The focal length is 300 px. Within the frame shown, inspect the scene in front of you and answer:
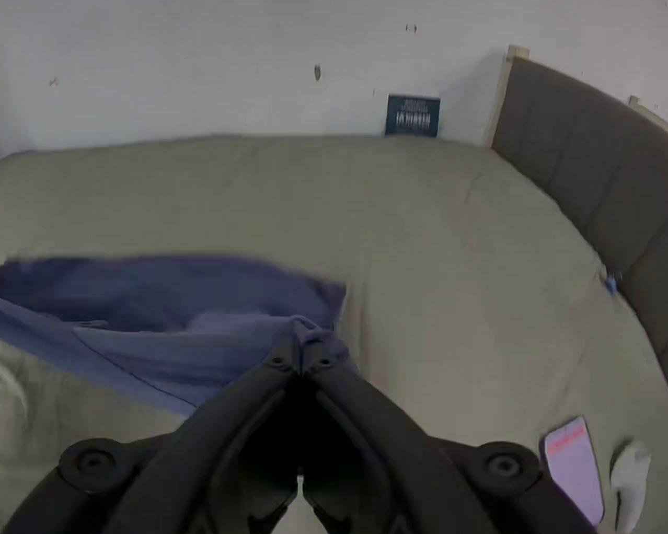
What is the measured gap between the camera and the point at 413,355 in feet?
1.16

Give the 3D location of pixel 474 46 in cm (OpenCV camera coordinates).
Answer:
(46.3, -65.6, 68.4)

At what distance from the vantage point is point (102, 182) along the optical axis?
57.2 centimetres

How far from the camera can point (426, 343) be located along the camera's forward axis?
365 millimetres

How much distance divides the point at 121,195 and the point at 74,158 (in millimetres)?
425

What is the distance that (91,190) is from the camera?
541mm

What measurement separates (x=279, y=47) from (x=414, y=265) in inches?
27.68

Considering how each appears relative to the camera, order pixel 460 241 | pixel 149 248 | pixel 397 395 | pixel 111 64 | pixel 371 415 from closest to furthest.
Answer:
1. pixel 371 415
2. pixel 397 395
3. pixel 149 248
4. pixel 460 241
5. pixel 111 64

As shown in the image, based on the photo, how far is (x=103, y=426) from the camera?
9.02 inches

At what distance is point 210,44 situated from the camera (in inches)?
24.87

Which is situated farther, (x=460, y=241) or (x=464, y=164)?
(x=464, y=164)

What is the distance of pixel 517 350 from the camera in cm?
35.1

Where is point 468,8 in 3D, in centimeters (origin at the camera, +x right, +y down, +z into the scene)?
(43.3, -73.5, 59.4)

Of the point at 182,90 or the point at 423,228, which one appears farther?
the point at 182,90

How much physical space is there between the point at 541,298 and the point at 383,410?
454 mm

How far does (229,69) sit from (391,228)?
0.67 m

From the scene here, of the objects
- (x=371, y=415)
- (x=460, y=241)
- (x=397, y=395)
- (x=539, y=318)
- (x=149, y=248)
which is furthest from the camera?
(x=460, y=241)

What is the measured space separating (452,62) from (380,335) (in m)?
0.85

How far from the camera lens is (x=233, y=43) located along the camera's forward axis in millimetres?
641

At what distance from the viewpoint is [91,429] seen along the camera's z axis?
22.3 cm

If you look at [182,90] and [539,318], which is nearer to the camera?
[539,318]

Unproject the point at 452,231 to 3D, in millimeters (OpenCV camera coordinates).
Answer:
(215, -58, 512)

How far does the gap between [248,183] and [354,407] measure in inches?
23.41
